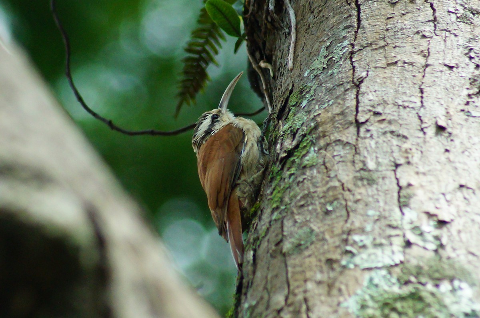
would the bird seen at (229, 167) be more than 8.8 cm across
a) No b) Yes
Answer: a)
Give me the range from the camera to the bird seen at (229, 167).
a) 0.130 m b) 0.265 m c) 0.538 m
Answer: c)
